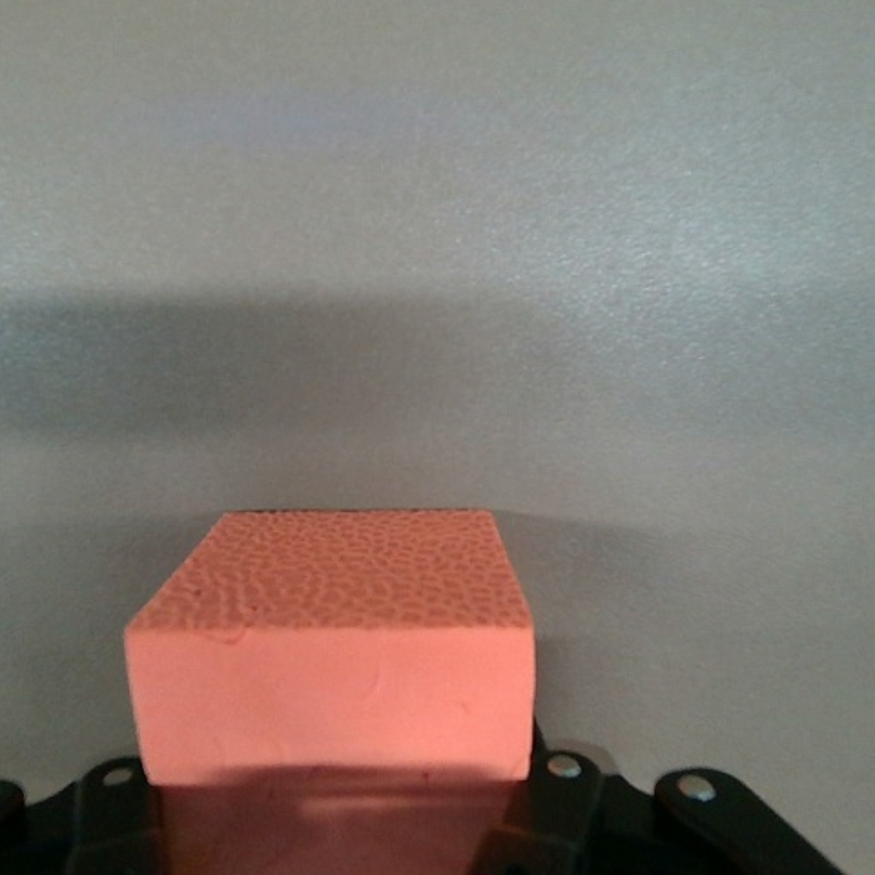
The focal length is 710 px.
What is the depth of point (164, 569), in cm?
16.1
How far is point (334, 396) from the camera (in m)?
0.153
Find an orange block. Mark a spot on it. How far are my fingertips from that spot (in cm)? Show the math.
Where the fingertips would meet: at (360, 697), depth ≈ 16.4 cm
Orange block: at (329, 649), depth ≈ 10.1 cm
Forward = object depth - fingertip depth = 10.1 - 16.4 = -6.3 cm
Right of the fingertips ≈ 0.0 cm
Down from the fingertips ≈ -3.0 cm
Total distance = √(forward² + right² + down²) = √((-6.3)² + 0.0² + (-3.0)²) = 7.0 cm
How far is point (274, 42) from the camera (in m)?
0.140
